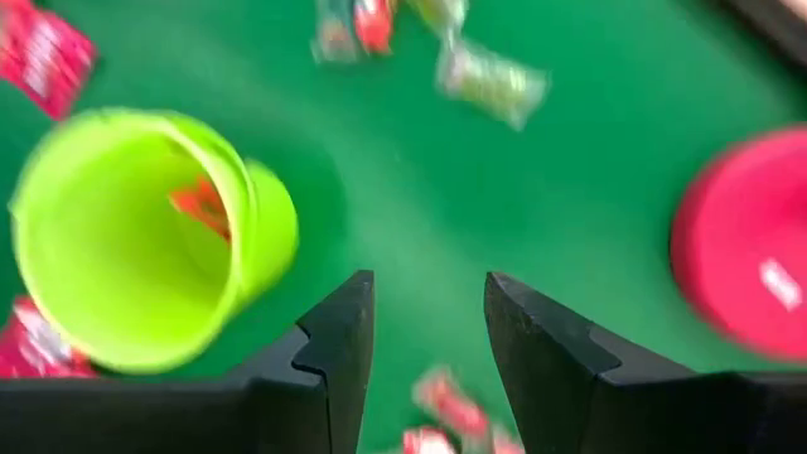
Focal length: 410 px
Operator: Should the end effector go left or right so it's aligned with the red packet at 46,51?
(A) left
(B) right
Robot: A
Operator: Would moving the gripper 63 cm in its pointing direction leave it still before the red packet at 46,51?
(A) Yes
(B) No
Robot: B
Operator: In the tool frame, what's the up-or-down component of the offset to the red packet at 46,51 from the tool axis?
(A) down by 7.4 cm
(B) up by 7.4 cm
Robot: B
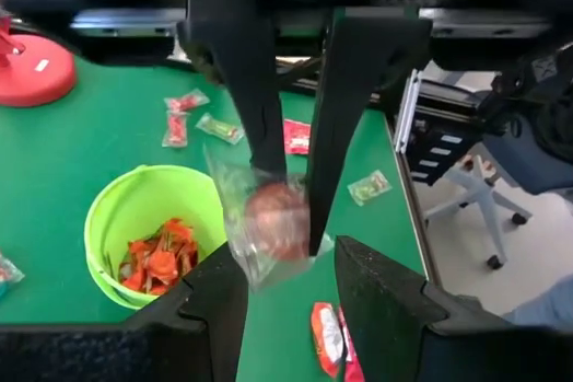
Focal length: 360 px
Operator: Should the end effector go left or right so it's aligned with the lime-green bowl at 160,194?
(A) left
(B) right
Robot: A
Operator: Would moving the gripper 66 cm in its pointing direction leave it still before the lime-green bowl at 160,194?
(A) Yes
(B) No
Robot: B
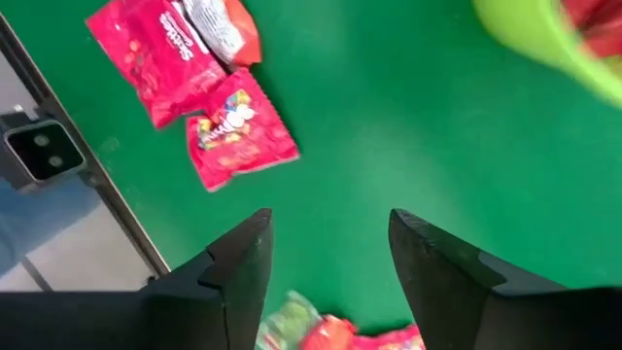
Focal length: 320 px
Operator: Should the end effector go left or right so it's aligned with the red candy packet at 240,142?
(A) left
(B) right
Robot: A
Operator: Would moving the gripper 6.8 cm in its pointing direction leave it still before the red candy packet at 240,142?
(A) No
(B) Yes
Robot: B
